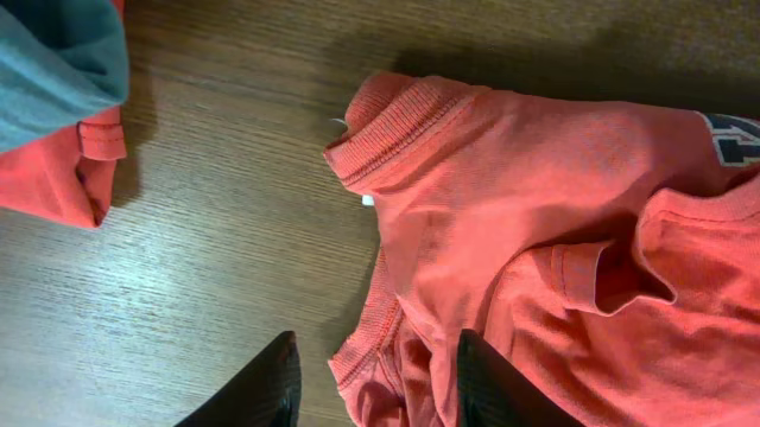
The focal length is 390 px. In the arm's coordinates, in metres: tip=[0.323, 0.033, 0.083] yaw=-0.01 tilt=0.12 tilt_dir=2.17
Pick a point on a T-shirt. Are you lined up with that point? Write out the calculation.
T-shirt: at (568, 209)
Spot straight below the gripper: (390, 236)
Offset right in the picture ≈ 0.068 m
Offset up in the picture ≈ 0.016 m
Picture right, in the arm's axes = (cos(yaw), sin(yaw)) = (cos(-0.01), sin(-0.01)) = (1.000, -0.010)
Picture up, in the arm's axes = (-sin(yaw), cos(yaw)) = (0.010, 1.000)
Move = offset right × picture right + offset up × picture up = 0.068 × (1.000, -0.010) + 0.016 × (0.010, 1.000) = (0.068, 0.015) m
New position = tip + move = (0.323, 0.033) + (0.068, 0.015) = (0.391, 0.048) m
Distance to move = √(0.068² + 0.015²) = 0.070 m
Lined up (within 0.02 m)? 0.070 ≥ 0.02, so no
